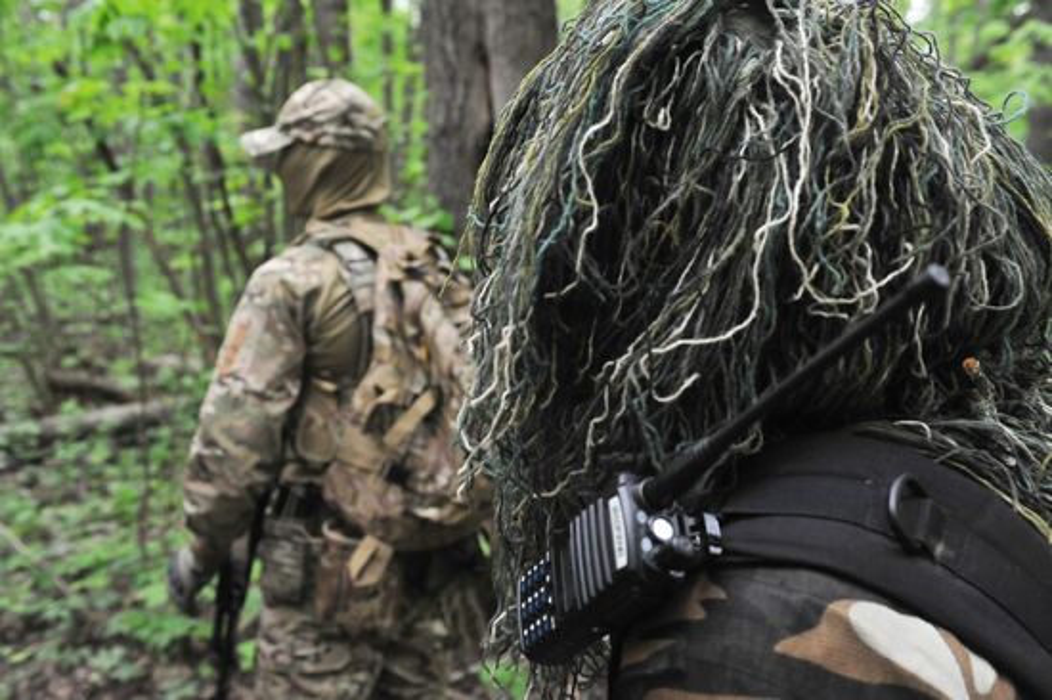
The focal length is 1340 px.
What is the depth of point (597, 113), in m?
1.174
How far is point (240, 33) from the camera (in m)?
2.787
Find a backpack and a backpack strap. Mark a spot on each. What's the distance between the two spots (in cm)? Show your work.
Backpack: at (404, 394), depth ≈ 200.4 cm
Backpack strap: at (349, 255), depth ≈ 206.8 cm
Difference across the image ≈ 23.2 cm
Depth difference = 206.8 − 200.4 = 6.4 cm
Total distance = √(difference across the image² + depth difference²) = √(23.2² + 6.4²) = 24.1 cm
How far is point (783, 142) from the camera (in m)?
1.137
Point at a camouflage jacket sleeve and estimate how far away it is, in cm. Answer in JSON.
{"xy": [249, 398], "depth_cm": 198.5}
